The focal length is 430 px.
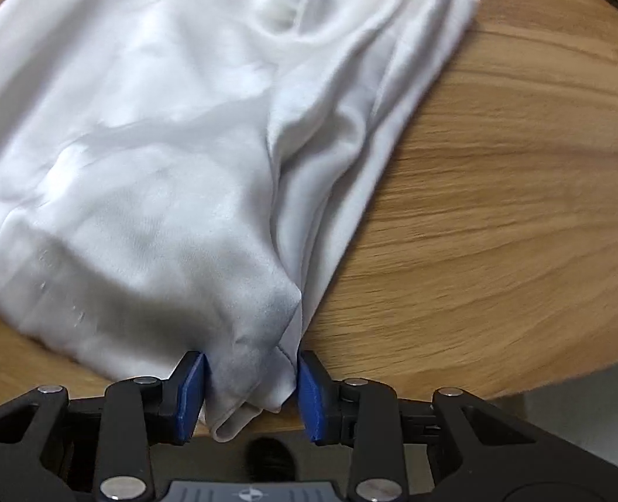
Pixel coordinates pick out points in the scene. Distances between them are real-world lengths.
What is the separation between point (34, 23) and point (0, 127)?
6.2 centimetres

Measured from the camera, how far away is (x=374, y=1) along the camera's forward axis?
0.633 ft

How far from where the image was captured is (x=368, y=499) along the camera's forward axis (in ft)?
0.183

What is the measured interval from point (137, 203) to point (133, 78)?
0.272 feet

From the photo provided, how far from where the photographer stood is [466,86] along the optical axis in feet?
0.680

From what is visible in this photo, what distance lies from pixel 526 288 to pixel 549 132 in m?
0.087

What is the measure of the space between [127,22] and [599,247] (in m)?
0.270

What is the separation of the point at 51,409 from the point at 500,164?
204mm

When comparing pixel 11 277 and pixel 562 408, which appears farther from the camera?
pixel 562 408

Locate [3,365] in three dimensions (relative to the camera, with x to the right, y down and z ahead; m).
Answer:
(-0.129, 0.049, 0.149)

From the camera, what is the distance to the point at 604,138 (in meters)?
0.206

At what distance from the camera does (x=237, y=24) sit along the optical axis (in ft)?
0.630

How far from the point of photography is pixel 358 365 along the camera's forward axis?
173 mm

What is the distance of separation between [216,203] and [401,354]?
9.6 cm

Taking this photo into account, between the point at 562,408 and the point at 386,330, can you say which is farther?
the point at 562,408

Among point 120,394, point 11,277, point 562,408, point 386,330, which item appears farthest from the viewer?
point 562,408

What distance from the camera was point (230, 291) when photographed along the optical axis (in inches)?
5.23

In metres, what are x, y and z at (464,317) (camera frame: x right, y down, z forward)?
(0.068, 0.028, 0.179)

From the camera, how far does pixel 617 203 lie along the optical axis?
196mm

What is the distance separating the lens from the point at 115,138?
143 mm

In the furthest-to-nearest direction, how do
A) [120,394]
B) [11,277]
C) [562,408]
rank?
[562,408]
[11,277]
[120,394]

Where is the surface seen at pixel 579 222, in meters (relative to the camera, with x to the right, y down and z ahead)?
(0.139, -0.015, 0.193)

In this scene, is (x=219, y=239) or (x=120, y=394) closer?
(x=120, y=394)
